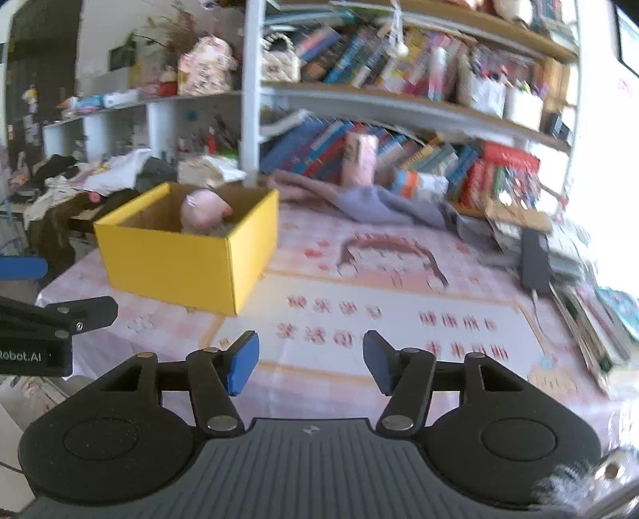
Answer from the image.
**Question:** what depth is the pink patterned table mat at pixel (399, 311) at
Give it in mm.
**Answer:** 430 mm from the camera.

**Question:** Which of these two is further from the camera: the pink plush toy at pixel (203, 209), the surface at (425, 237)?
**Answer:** The surface at (425, 237) sits farther back.

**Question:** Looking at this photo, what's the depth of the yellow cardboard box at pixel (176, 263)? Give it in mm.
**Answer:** The camera is 365 mm from the yellow cardboard box at pixel (176, 263).

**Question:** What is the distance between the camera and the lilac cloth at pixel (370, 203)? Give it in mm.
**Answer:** 691 mm or so.

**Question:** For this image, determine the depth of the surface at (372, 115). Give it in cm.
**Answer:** Roughly 87.2 cm from the viewpoint.

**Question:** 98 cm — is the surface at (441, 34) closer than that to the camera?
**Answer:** yes

